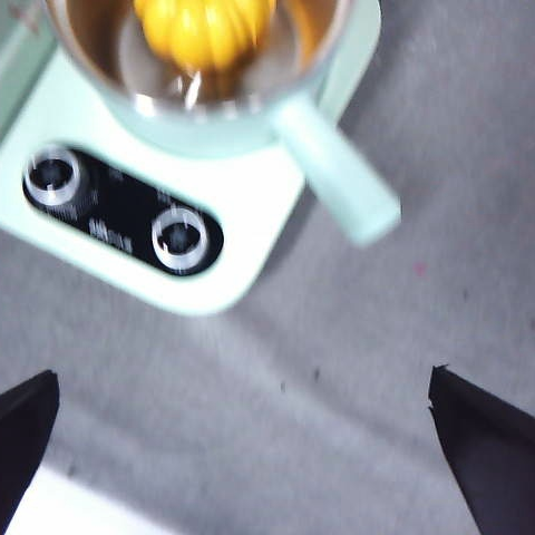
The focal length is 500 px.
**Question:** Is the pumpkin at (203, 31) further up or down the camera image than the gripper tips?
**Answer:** up

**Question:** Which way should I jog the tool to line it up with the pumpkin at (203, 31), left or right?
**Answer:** left

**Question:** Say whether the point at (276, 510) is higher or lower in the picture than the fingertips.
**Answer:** lower

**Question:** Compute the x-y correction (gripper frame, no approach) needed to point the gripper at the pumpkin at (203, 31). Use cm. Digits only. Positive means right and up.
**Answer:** [-2.2, 9.2]

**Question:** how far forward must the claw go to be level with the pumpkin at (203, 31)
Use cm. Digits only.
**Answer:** 20.3

